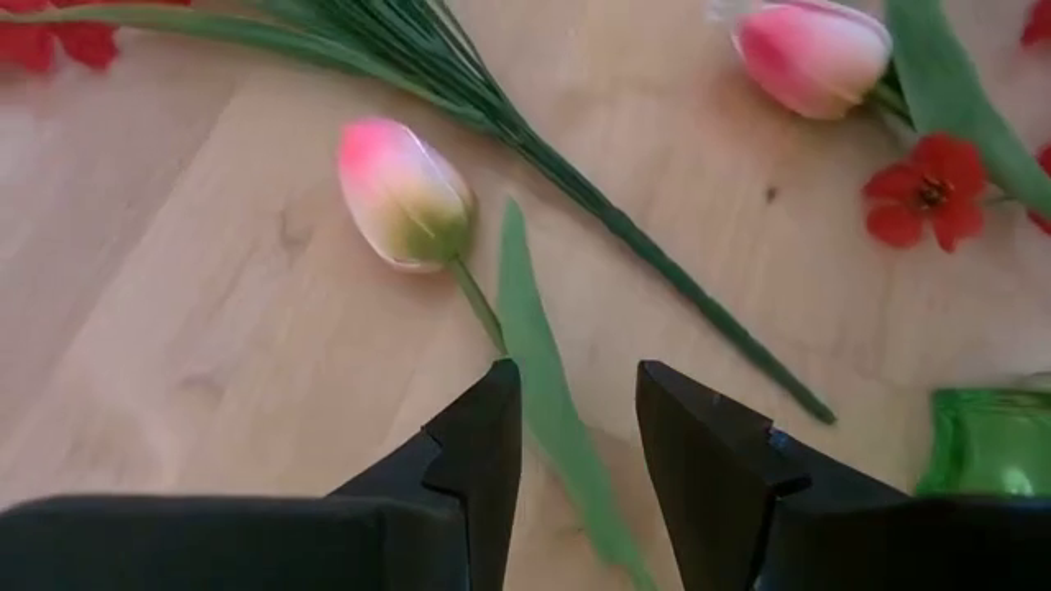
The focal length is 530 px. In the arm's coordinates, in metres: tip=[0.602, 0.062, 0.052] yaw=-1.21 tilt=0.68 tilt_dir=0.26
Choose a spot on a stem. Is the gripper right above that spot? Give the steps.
Stem: at (468, 286)
Where the gripper would land: (555, 416)
Offset right in the image ~ -0.025 m
Offset up in the image ~ 0.037 m
Image right, in the arm's axes = (cos(yaw), sin(yaw)) = (cos(-1.21), sin(-1.21)) = (0.353, -0.936)
Image up, in the arm's axes = (-sin(yaw), cos(yaw)) = (0.936, 0.353)
Move = offset right * image right + offset up * image up = -0.025 * (0.353, -0.936) + 0.037 * (0.936, 0.353) = (0.026, 0.036) m
Goal = tip + move = (0.602, 0.062) + (0.026, 0.036) = (0.628, 0.098) m
Length of the move = sqrt(0.026**2 + 0.036**2) = 0.044 m
Lined up (within 0.02 m)? 0.044 >= 0.02, so no
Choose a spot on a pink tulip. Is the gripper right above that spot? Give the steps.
Pink tulip: at (406, 194)
Where the gripper would land: (555, 416)
Offset right in the image ~ -0.041 m
Offset up in the image ~ 0.055 m
Image right, in the arm's axes = (cos(yaw), sin(yaw)) = (cos(-1.21), sin(-1.21)) = (0.353, -0.936)
Image up, in the arm's axes = (-sin(yaw), cos(yaw)) = (0.936, 0.353)
Move = offset right * image right + offset up * image up = -0.041 * (0.353, -0.936) + 0.055 * (0.936, 0.353) = (0.037, 0.058) m
Goal = tip + move = (0.602, 0.062) + (0.037, 0.058) = (0.639, 0.120) m
Length of the move = sqrt(0.037**2 + 0.058**2) = 0.069 m
Lined up (within 0.02 m)? 0.069 >= 0.02, so no
